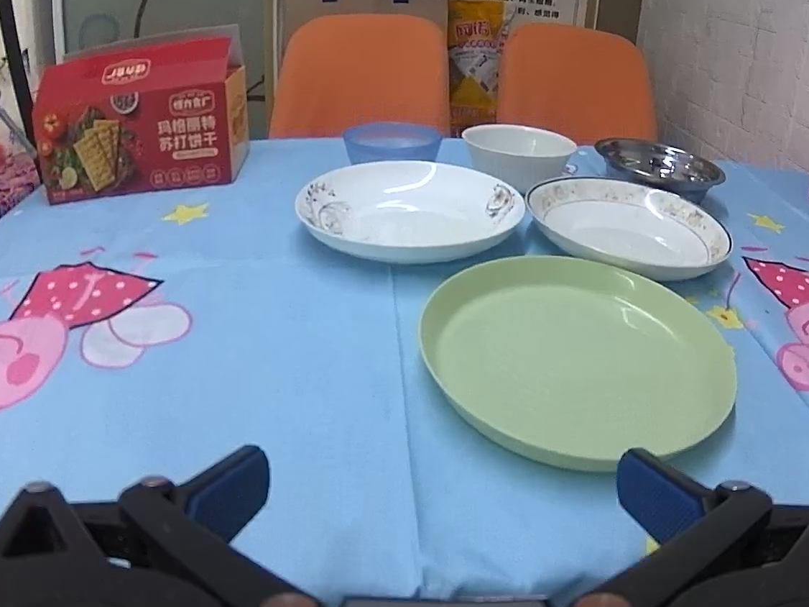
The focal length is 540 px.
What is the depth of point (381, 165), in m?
0.470
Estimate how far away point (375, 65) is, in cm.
96.8
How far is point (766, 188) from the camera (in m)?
0.623
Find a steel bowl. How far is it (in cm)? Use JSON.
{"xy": [697, 172], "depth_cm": 51.6}
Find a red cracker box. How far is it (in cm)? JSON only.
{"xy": [135, 116], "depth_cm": 43.6}
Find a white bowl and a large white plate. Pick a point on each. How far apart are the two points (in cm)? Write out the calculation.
White bowl: at (506, 162), depth: about 47.4 cm
Large white plate: at (386, 211), depth: about 45.2 cm
Offset across the image: about 11.7 cm
Depth offset = 47.4 - 45.2 = 2.2 cm
Straight-line distance = sqrt(offset across the image^2 + depth offset^2) = sqrt(11.7^2 + 2.2^2) = 11.9 cm
